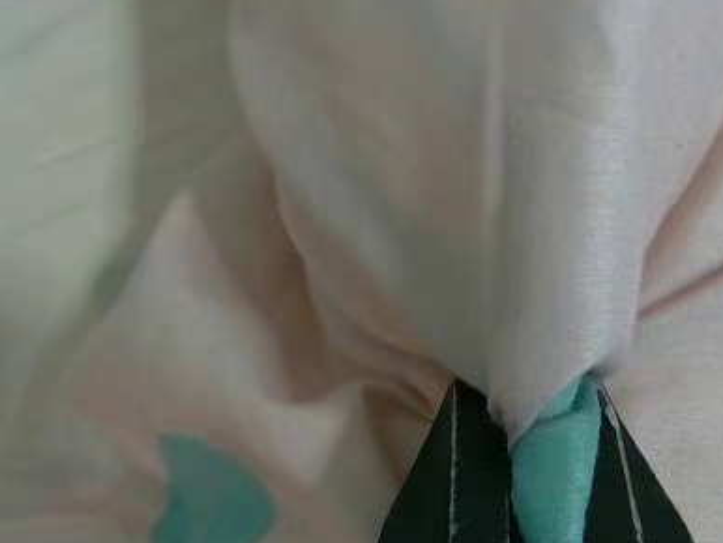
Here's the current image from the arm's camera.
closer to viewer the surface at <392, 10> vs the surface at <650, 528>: surface at <650, 528>
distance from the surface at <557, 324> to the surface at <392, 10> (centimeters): 4.3
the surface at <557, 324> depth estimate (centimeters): 7.4
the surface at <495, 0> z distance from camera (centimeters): 7.8
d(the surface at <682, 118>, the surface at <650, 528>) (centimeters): 4.6
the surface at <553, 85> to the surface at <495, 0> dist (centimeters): 1.2
